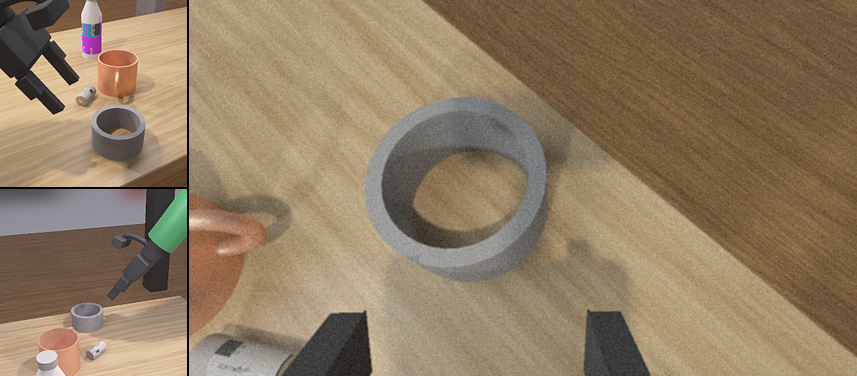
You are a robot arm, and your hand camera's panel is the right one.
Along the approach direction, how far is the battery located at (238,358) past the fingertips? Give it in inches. 2.8 in.
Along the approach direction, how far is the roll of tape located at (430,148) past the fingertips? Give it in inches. 5.4 in.
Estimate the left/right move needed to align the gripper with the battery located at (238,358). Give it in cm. Estimate: 12.8 cm left.
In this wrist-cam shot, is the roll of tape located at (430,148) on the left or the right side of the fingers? Confirmed: left.
